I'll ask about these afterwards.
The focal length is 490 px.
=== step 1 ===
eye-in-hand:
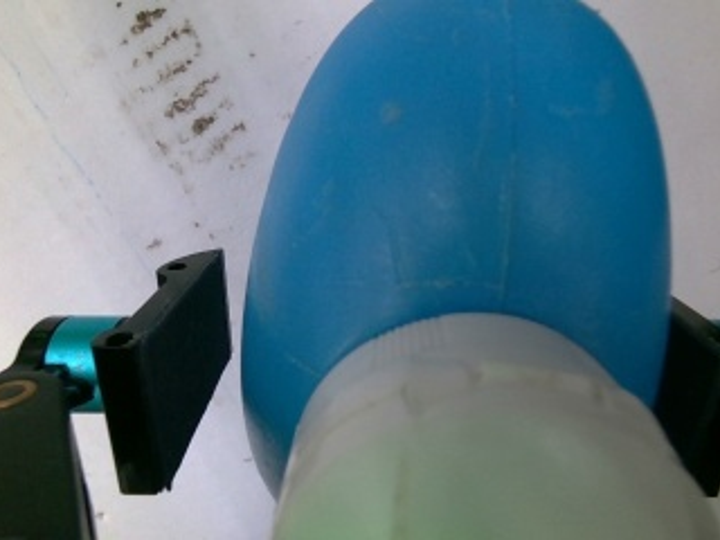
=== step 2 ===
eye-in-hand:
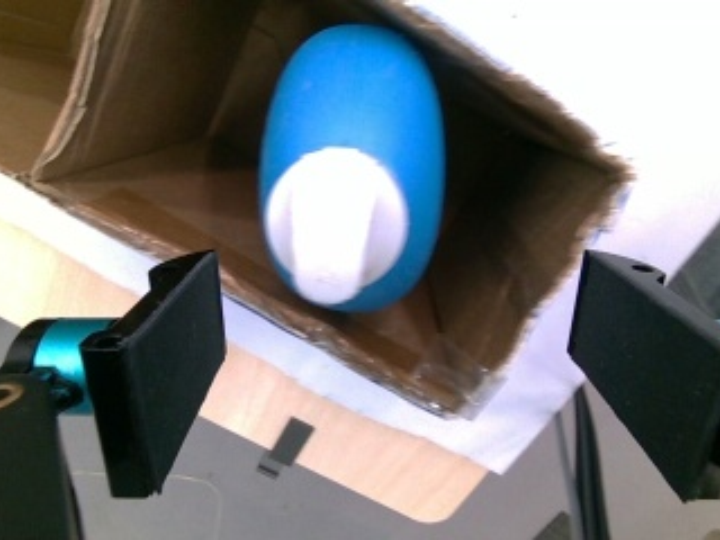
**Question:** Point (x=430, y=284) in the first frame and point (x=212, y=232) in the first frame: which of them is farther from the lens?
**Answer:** point (x=212, y=232) in the first frame

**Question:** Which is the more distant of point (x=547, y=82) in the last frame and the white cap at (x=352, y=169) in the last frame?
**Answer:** Farther: point (x=547, y=82) in the last frame

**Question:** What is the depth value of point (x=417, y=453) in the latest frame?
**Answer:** I'd estimate 0.387 meters.

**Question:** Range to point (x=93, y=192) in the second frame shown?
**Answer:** 0.152 meters or so.

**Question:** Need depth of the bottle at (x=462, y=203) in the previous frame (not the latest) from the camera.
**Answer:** Roughly 0.068 meters.

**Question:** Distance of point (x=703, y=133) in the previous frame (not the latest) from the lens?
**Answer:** Looks like 0.204 meters.

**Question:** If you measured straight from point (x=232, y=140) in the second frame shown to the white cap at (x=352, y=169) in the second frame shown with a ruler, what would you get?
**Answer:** 0.207 meters

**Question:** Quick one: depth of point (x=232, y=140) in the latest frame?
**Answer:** 0.292 meters, roughly.

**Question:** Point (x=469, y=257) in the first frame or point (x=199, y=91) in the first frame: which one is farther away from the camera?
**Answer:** Point (x=199, y=91) in the first frame, I'd say.

